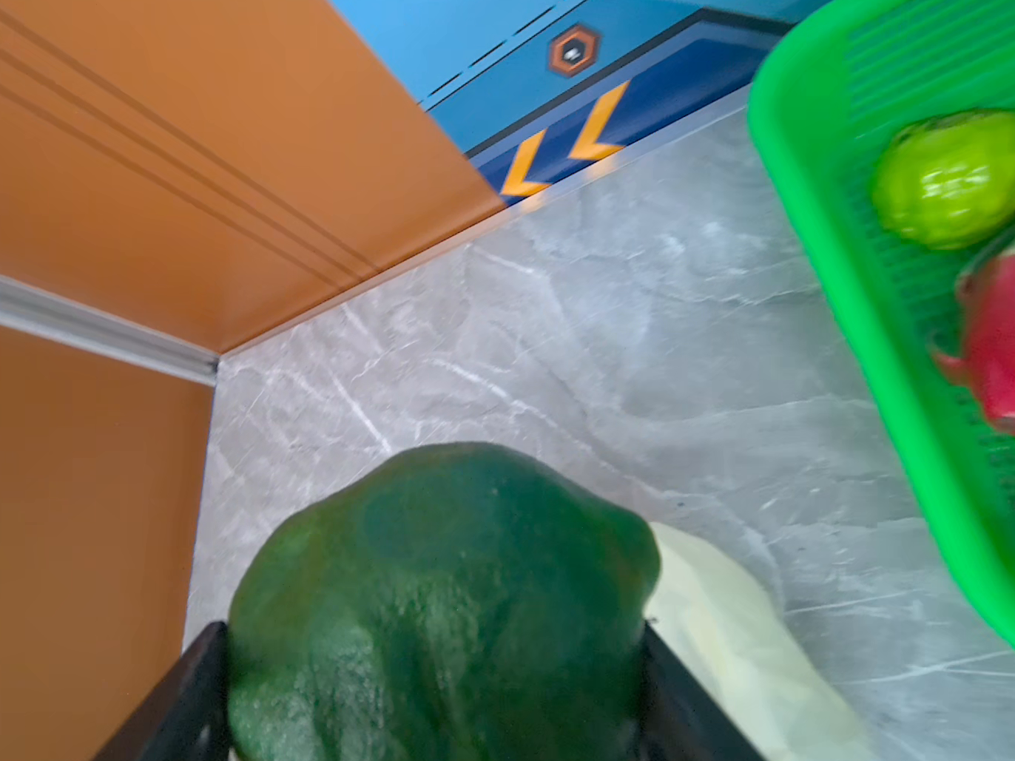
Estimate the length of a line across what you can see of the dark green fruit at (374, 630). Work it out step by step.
Physical span ≈ 6.7 cm
Edge pixels: (230, 630), (641, 630)
Span in the image = 641 − 230 = 411 px
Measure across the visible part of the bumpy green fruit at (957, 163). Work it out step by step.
Physical span ≈ 6.9 cm
Edge pixels: (947, 116), (975, 242)
Span in the image = √((975 − 947)² + (242 − 116)²) = 129 px
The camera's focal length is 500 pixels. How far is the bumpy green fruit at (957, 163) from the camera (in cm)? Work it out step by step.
Distance = focal length × physical span / span in the image = 500 × 6.9 / 129 = 26.7 cm
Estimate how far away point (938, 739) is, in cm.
27.3
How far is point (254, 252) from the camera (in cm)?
65.3
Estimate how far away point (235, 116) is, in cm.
47.2
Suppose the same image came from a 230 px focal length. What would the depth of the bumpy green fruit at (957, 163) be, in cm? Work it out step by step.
Distance = focal length × physical span / span in the image = 230 × 6.9 / 129 = 12.3 cm
